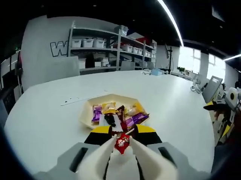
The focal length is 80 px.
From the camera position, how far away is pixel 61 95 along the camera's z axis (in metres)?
0.35

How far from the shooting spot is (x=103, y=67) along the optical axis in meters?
2.16

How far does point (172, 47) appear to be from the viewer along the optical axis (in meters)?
4.18

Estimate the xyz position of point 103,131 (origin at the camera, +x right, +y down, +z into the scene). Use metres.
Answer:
(-0.022, 0.050, 0.085)

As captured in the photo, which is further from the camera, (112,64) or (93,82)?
(112,64)

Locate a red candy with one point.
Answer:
(123,141)

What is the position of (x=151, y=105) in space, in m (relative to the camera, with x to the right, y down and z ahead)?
(0.126, 0.066, 0.327)

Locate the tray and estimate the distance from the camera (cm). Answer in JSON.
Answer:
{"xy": [85, 114], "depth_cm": 21.2}

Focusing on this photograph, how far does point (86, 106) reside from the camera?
0.24 meters

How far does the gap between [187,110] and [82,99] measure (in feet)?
1.65

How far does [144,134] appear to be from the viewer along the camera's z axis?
7.4cm

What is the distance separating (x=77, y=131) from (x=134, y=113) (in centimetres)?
17.7

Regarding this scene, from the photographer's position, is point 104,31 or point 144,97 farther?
point 104,31

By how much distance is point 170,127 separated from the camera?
197 mm

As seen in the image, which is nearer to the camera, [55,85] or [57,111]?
[57,111]

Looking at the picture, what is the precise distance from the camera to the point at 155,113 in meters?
0.28

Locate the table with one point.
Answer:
[45, 127]

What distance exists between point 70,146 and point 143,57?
11.416ft

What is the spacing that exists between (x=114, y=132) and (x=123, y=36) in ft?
8.94

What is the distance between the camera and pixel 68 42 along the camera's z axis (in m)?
1.59
